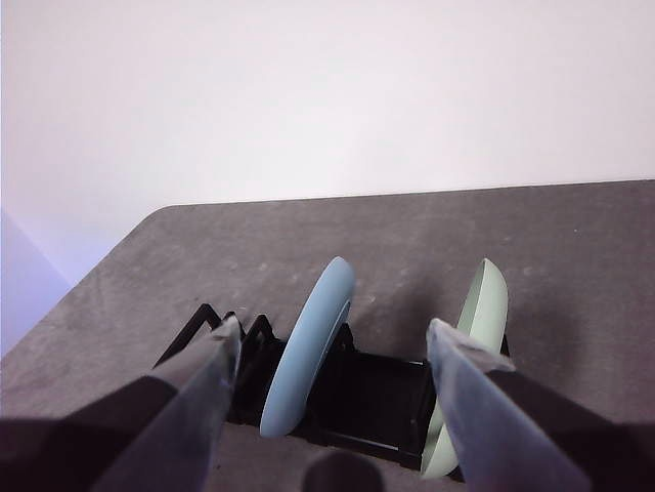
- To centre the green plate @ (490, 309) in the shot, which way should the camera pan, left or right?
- right
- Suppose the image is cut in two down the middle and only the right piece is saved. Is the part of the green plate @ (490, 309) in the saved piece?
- yes
